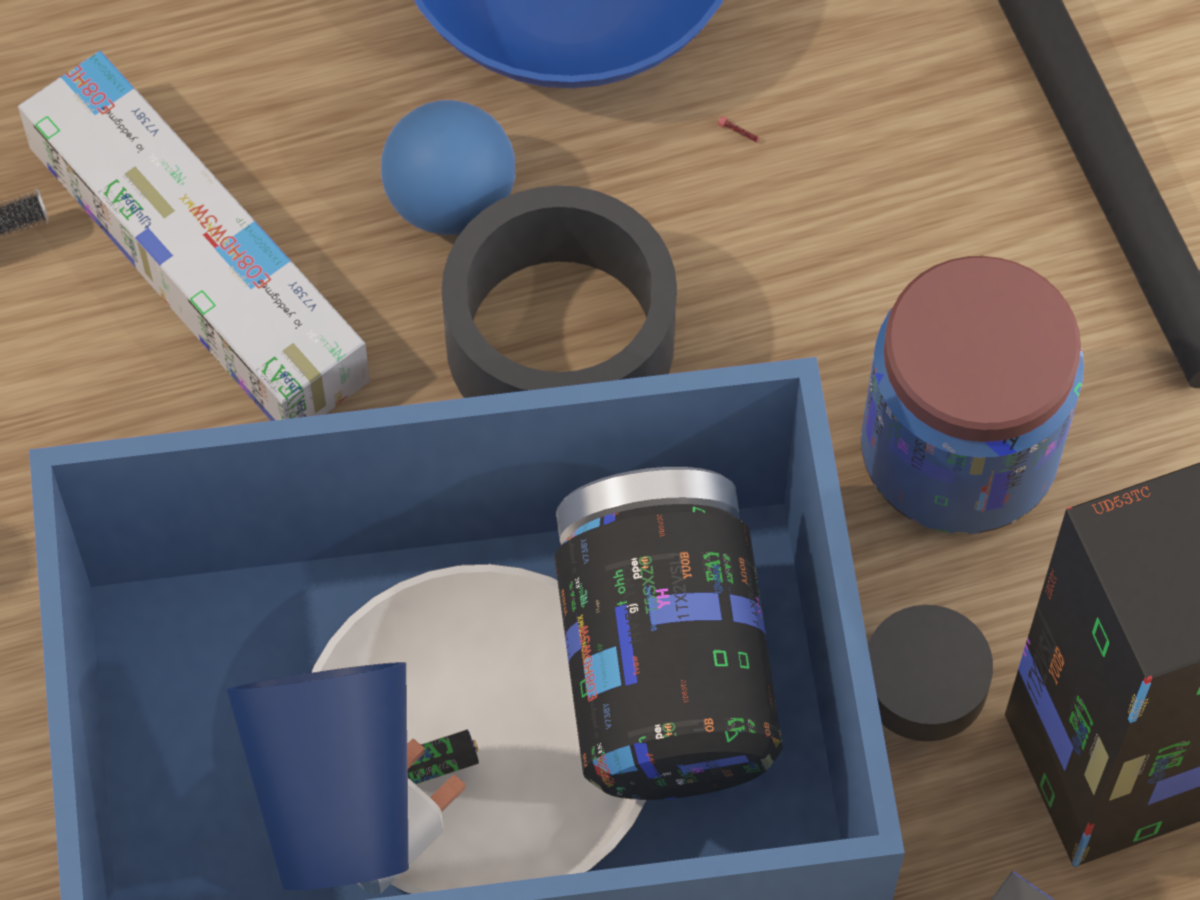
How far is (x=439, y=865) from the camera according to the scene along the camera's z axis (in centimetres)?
137.2

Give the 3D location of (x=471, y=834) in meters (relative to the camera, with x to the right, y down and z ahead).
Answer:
(-0.050, 0.151, 1.385)

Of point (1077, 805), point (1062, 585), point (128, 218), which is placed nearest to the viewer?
point (1062, 585)

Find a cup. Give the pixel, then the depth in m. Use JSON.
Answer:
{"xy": [330, 771], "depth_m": 1.273}

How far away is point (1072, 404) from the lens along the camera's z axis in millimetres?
1383

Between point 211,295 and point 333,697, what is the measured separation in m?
0.25

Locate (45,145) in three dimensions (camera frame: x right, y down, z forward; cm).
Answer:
(-23.4, -12.9, 149.4)

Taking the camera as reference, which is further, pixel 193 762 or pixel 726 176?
pixel 726 176

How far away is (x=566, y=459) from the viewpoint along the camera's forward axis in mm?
1383

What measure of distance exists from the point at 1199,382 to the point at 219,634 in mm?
417

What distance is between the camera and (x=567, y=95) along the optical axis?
1535 millimetres

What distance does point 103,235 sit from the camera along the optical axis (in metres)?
1.50

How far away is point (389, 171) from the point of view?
147.2 cm

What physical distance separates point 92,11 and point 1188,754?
590 mm

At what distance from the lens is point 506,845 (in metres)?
1.38

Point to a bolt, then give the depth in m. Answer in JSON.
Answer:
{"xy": [737, 129], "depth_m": 1.525}

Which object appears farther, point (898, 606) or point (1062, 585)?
point (898, 606)

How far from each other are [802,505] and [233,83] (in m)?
0.34

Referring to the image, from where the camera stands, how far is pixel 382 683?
1280 millimetres
